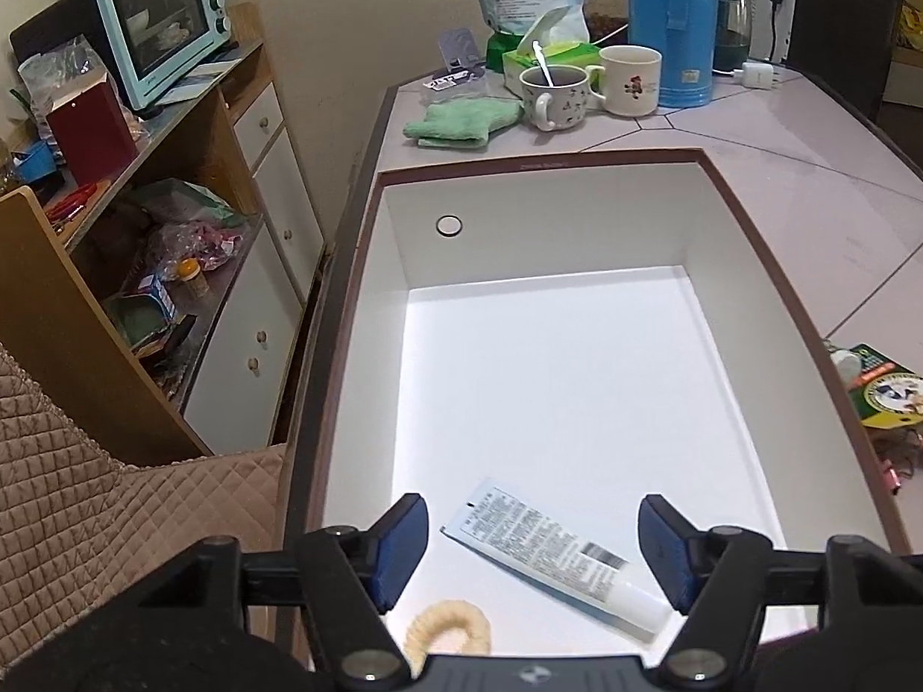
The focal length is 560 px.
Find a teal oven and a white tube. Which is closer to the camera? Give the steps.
Teal oven: at (165, 23), depth ≈ 78.3 cm
White tube: at (552, 560), depth ≈ 28.6 cm
Compare the depths: 28.6 < 78.3
Closer to the camera: white tube
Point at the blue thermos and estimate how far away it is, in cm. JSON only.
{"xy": [675, 1], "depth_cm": 57.6}
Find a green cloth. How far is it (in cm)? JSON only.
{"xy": [459, 121], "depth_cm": 62.7}
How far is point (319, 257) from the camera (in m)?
1.493
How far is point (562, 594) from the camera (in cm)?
29.2
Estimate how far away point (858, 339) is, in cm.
41.0
